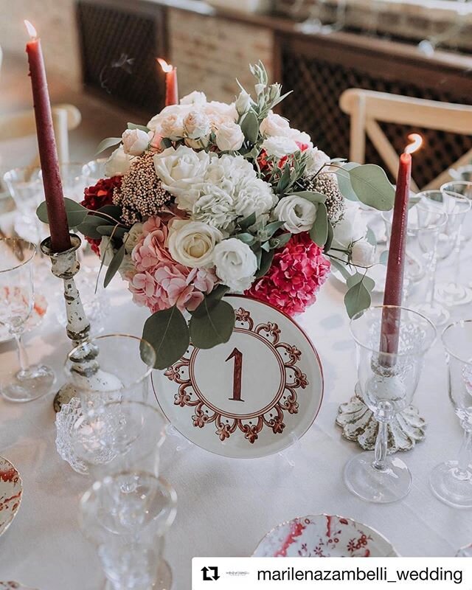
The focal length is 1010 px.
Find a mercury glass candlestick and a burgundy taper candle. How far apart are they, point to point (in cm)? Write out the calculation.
Mercury glass candlestick: pixel (72, 307), depth ≈ 108.4 cm
Burgundy taper candle: pixel (47, 147), depth ≈ 100.0 cm
Difference across the image ≈ 16.0 cm
Depth difference = 108.4 - 100.0 = 8.4 cm
Total distance = sqrt(difference across the image^2 + depth difference^2) = sqrt(16.0^2 + 8.4^2) = 18.1 cm
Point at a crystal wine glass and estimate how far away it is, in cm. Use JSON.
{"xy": [386, 392], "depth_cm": 98.9}
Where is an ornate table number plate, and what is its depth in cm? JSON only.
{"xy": [245, 386], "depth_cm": 105.4}
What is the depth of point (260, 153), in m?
1.042
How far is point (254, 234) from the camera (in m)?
0.989
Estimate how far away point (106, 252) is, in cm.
104.3
